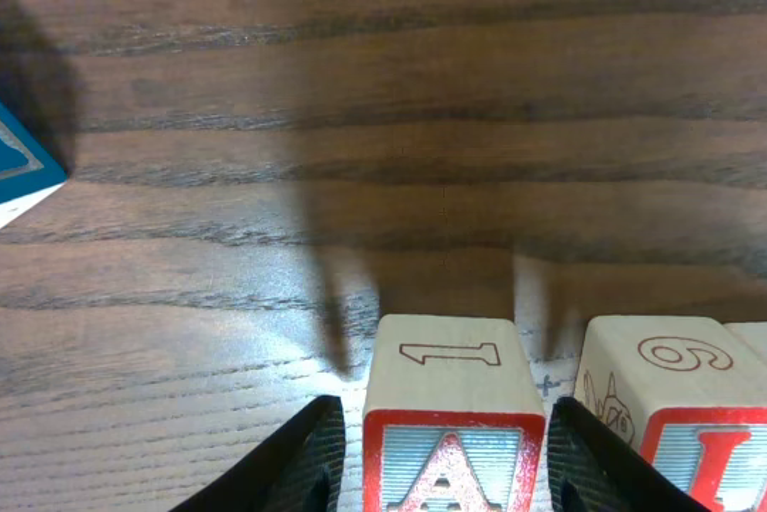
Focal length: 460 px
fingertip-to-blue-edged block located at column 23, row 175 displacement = left 69 millimeters, up 51 millimeters and forward 3 millimeters
